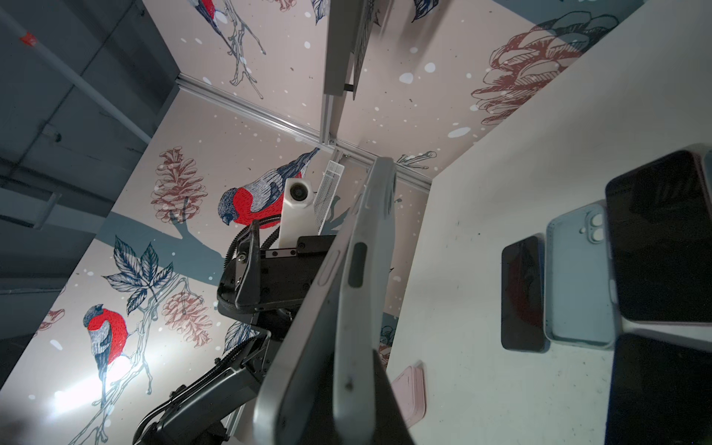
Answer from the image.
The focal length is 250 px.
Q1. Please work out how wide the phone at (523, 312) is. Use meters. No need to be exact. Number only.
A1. 0.06

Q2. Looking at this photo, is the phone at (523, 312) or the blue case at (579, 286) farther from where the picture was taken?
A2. phone

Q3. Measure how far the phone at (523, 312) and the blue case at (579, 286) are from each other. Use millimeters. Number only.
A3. 78

